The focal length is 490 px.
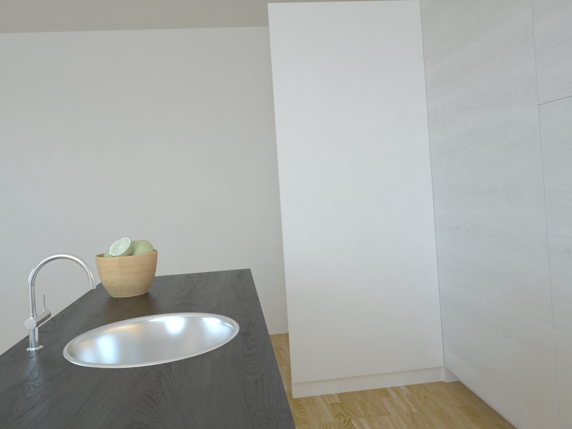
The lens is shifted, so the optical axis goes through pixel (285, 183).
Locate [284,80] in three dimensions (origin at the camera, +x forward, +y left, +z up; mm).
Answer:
(2997, 8, 625)

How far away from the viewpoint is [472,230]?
2.62m

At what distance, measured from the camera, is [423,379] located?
122 inches

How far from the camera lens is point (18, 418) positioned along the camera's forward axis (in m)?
0.77

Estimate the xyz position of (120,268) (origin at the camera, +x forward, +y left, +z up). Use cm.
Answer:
(161, 54, -28)

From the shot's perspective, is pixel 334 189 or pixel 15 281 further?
pixel 15 281

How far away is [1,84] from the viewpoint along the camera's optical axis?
4.09 meters

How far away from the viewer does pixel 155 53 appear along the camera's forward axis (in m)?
4.24

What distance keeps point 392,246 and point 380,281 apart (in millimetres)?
230

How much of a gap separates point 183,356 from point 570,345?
5.28ft

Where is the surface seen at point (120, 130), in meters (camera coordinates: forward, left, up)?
(4.20, 1.40, 0.45)

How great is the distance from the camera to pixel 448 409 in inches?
107

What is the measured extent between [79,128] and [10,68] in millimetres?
738

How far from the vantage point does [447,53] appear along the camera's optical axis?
110 inches

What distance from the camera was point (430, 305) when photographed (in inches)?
121

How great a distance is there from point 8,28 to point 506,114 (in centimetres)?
380

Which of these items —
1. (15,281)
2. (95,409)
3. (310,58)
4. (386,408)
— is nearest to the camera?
(95,409)

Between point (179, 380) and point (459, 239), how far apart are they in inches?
87.4

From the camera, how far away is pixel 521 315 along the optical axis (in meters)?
2.22

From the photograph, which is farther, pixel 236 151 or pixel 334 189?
pixel 236 151

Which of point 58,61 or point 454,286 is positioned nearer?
point 454,286

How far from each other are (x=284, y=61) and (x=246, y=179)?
1.53 m

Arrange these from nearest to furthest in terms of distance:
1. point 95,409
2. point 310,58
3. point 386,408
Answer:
point 95,409 → point 386,408 → point 310,58
